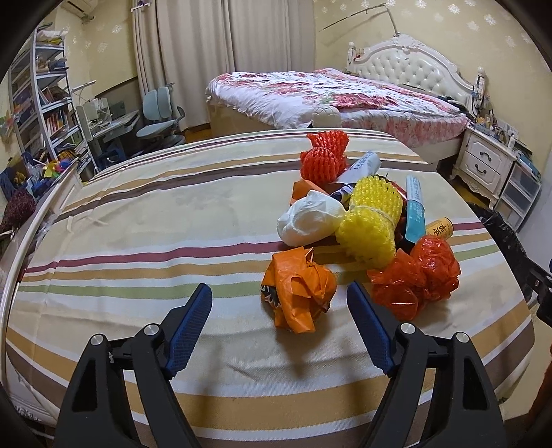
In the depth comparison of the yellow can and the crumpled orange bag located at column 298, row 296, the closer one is the crumpled orange bag.
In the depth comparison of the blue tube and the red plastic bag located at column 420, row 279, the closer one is the red plastic bag.
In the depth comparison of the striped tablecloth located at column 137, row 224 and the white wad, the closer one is the white wad.
